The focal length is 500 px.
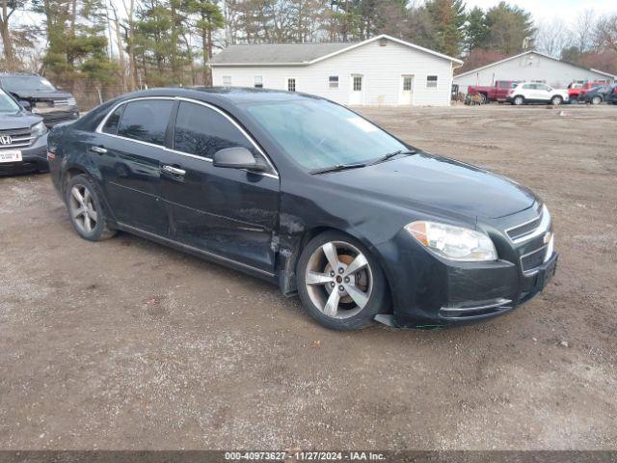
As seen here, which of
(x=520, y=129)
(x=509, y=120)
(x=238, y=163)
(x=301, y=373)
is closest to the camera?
(x=301, y=373)

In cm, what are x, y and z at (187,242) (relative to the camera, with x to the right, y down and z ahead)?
(-102, 9, 421)

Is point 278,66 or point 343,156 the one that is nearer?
point 343,156

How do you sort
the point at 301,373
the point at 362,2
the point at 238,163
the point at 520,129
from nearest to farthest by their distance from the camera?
the point at 301,373, the point at 238,163, the point at 520,129, the point at 362,2

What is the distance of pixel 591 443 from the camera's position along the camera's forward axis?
7.96 feet

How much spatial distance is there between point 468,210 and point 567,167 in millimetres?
7932

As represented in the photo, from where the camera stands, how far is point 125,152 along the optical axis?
452 centimetres

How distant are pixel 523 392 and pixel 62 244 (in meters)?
4.54

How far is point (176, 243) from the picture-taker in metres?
4.32

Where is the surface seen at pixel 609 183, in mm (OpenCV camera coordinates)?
(4989, -790, 8234)

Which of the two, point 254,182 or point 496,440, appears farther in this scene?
point 254,182

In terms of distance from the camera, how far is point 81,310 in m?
3.76

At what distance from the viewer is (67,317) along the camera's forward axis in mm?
3633

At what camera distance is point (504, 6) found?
2608 inches

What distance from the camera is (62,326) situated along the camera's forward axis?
11.5 feet

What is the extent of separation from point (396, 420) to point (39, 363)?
85.2 inches

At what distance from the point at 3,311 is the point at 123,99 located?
2234 millimetres

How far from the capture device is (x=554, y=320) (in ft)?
11.8

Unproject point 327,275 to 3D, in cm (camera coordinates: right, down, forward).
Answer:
(13, 30, 338)

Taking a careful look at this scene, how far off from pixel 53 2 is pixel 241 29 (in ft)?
63.8

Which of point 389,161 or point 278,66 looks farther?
point 278,66

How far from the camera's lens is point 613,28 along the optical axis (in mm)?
61375

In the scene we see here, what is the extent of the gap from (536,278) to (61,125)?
504cm
